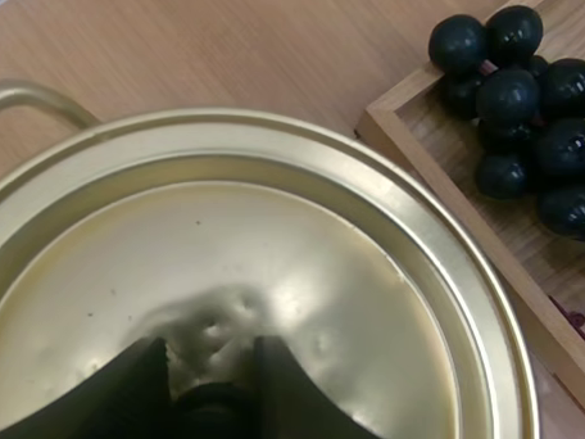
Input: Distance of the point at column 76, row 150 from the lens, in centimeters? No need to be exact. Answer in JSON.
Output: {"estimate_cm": 13}
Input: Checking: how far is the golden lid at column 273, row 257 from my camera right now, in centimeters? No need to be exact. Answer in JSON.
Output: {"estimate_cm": 13}
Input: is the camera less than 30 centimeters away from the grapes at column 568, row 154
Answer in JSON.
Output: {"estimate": true}
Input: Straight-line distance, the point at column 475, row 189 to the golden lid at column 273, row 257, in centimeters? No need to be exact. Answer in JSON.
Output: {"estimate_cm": 11}
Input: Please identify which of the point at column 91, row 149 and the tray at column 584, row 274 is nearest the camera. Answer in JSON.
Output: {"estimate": "point at column 91, row 149"}
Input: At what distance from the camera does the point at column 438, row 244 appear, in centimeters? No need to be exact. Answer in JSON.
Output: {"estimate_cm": 14}
